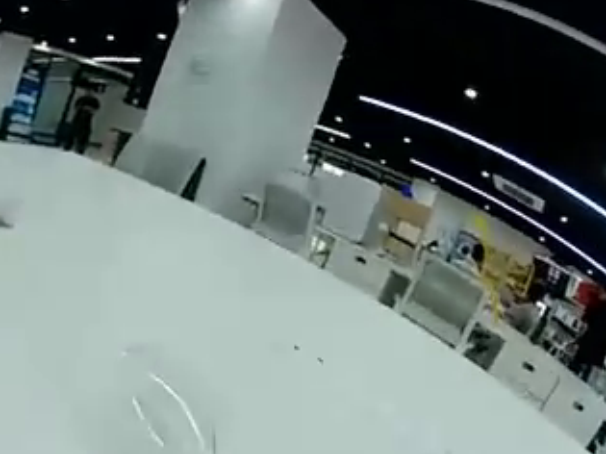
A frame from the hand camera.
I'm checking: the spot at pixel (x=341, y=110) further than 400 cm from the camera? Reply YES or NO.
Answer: YES
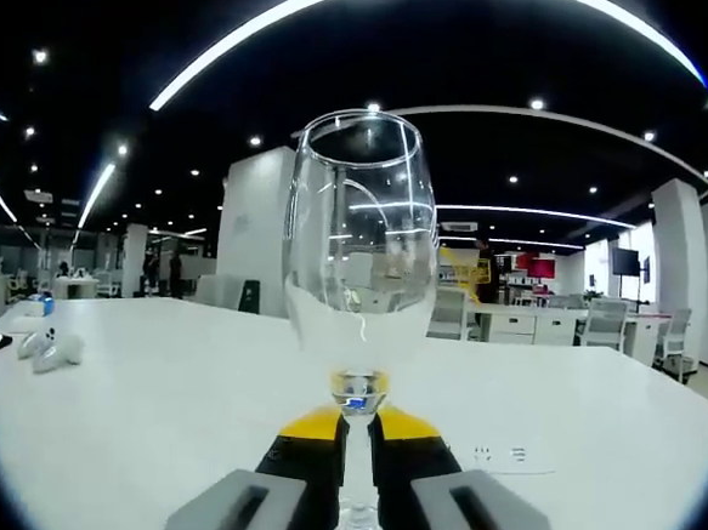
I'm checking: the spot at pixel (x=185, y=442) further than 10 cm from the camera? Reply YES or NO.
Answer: YES
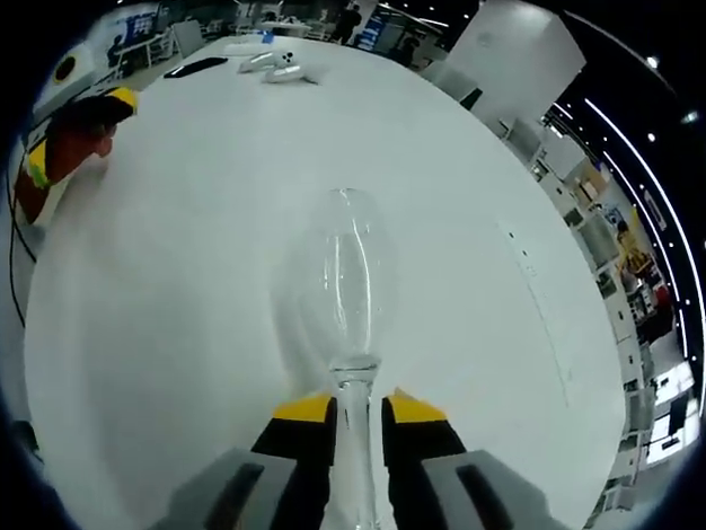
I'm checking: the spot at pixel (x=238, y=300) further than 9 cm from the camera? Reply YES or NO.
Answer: YES
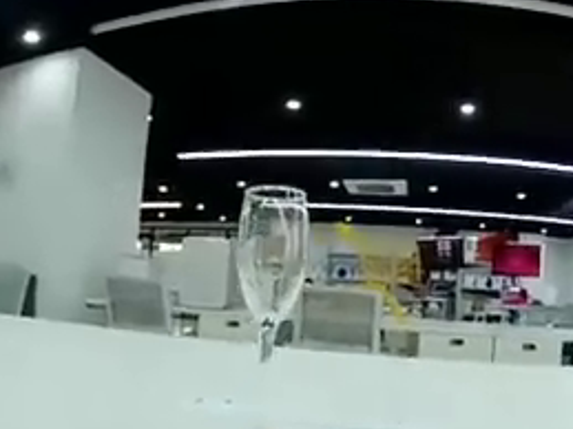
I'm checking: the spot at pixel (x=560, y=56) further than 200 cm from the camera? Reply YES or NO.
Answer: YES
